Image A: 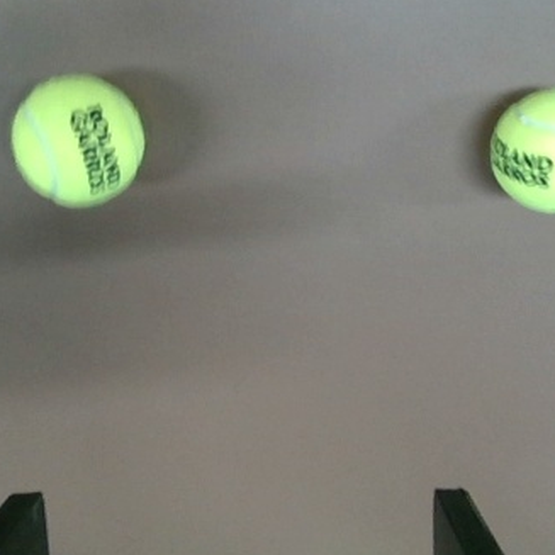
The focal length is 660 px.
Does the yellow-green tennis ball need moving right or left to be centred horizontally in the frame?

right

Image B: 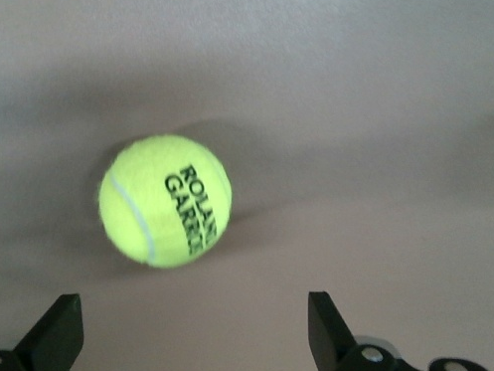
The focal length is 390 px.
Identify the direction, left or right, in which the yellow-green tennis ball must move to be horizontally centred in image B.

right

